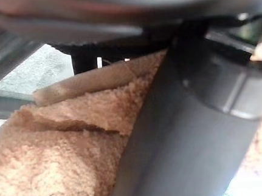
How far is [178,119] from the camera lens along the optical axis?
0.064m

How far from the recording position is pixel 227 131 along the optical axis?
5.5 cm

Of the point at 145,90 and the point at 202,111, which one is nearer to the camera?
the point at 202,111

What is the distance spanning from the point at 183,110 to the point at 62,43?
0.052 metres

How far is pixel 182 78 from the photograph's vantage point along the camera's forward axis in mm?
63

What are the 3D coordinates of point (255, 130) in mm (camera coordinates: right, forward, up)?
(39, 59, -10)

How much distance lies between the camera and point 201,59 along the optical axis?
0.195 feet

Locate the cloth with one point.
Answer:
(61, 166)

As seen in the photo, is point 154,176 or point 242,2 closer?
point 242,2

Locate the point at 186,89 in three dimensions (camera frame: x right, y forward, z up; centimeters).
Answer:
(1.8, 6.2, 0.3)

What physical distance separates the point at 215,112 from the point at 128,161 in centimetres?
4.2

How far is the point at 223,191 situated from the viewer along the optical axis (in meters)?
0.067

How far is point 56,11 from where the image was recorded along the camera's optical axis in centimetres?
4.9

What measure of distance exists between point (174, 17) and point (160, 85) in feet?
0.075

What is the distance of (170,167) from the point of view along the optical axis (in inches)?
2.57

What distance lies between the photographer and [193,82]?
0.200ft

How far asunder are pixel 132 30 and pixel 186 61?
2.0cm
